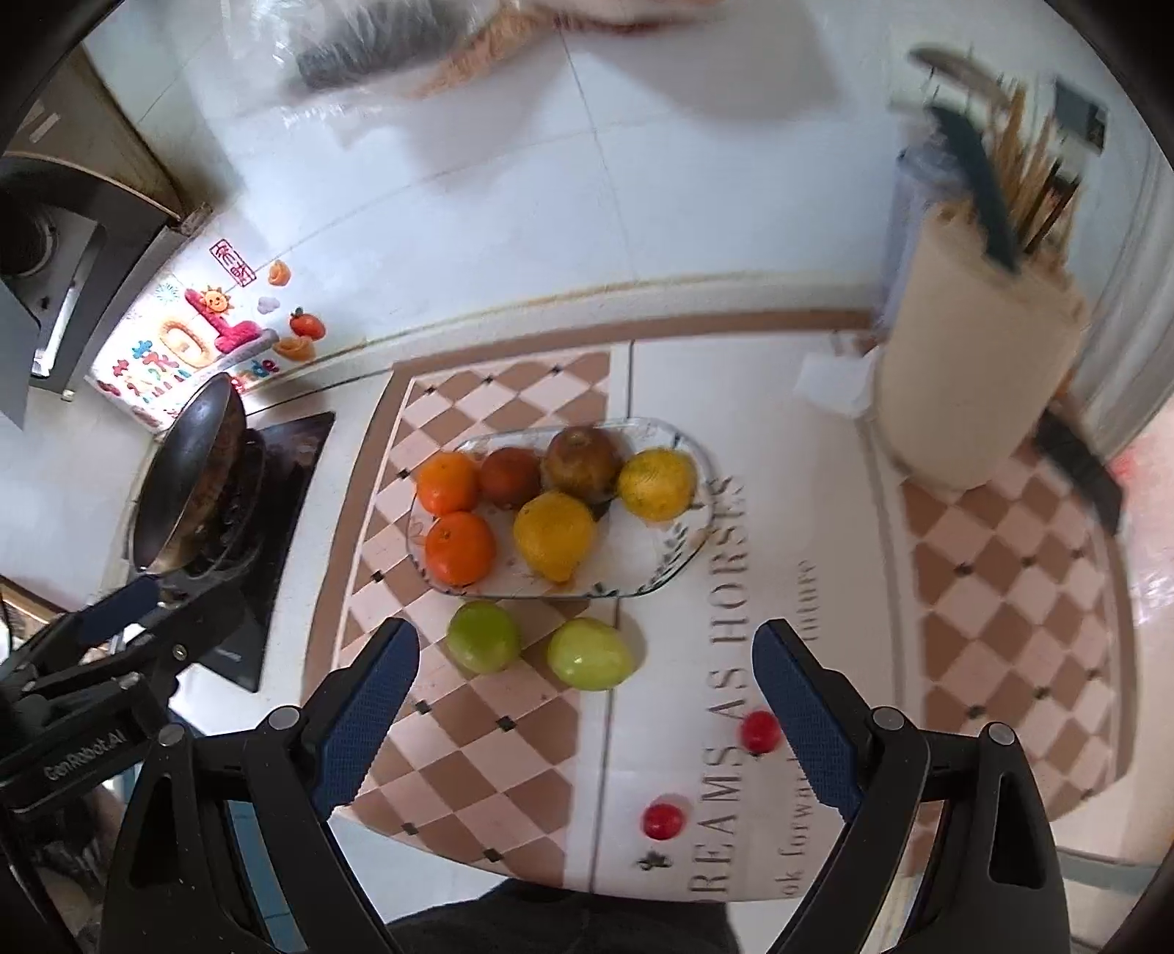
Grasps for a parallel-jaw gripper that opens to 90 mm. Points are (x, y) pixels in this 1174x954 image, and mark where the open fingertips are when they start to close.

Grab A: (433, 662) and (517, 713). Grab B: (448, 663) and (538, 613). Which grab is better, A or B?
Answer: B

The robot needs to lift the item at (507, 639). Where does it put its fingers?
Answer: [[477, 596], [507, 688]]

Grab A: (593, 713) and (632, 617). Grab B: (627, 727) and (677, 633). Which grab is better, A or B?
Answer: A

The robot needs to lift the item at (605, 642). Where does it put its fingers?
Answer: [[575, 702], [617, 615]]

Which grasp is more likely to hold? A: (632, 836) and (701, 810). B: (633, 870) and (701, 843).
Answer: A

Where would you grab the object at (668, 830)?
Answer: [[631, 808], [697, 829]]

